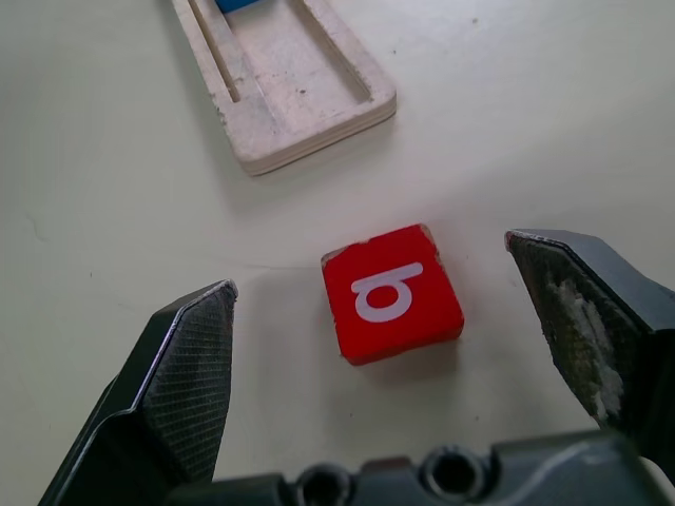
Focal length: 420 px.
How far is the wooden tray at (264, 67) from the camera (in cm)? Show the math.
True size ≈ 5.8 cm
Endpoints: (208, 90), (351, 32)
Size in pixels = √((351 - 208)² + (90 - 32)²) = 154 px
Distance from the camera = focal length × true size / size in pixels = 420 × 5.8 / 154 = 15.8 cm
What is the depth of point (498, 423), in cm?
9.6
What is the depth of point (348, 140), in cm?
14.4
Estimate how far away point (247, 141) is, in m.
0.142
